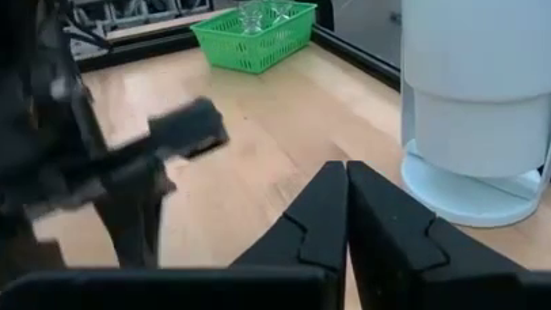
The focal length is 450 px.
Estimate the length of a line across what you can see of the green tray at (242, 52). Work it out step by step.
Physical size ≈ 16.2 cm
Opposite edges: (207, 56), (314, 13)
Apparent size = √((314 − 207)² + (56 − 13)²) = 115 px
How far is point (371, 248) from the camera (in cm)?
7.8
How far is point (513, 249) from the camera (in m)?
0.287
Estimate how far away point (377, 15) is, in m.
3.377
